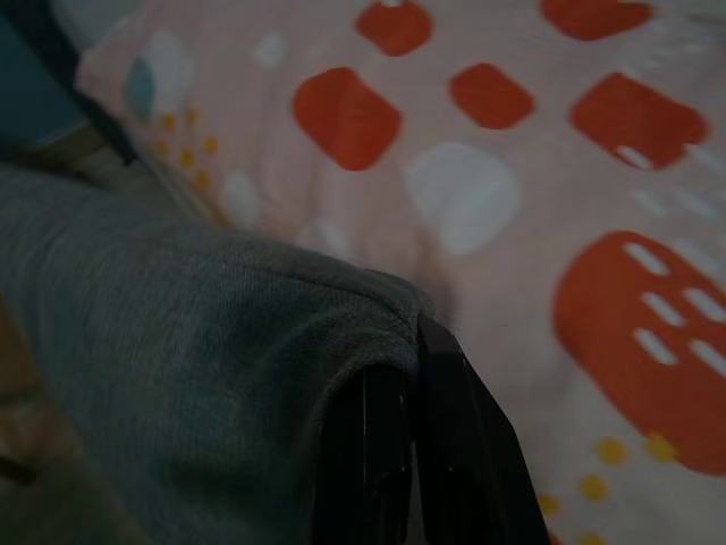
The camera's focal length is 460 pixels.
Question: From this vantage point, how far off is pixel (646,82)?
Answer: 0.243 meters.

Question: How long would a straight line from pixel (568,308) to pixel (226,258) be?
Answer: 0.143 meters.

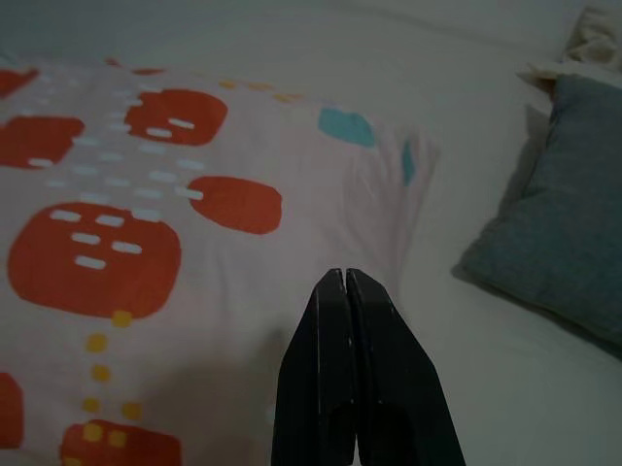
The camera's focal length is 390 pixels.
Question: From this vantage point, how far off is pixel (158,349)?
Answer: 0.210 meters.

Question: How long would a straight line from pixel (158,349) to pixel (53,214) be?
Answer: 0.108 meters.

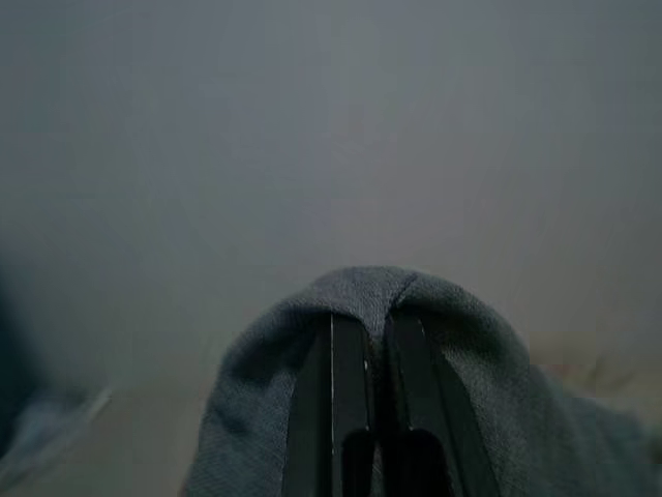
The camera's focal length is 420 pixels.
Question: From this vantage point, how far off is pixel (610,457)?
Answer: 0.143 meters.

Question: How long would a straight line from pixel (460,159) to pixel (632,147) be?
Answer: 0.345 meters.

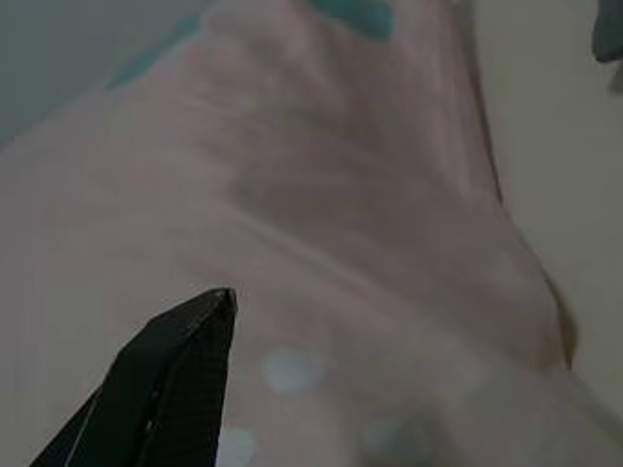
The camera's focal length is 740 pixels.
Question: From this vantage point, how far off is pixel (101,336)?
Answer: 0.194 meters.

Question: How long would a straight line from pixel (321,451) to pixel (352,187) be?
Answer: 0.127 meters.

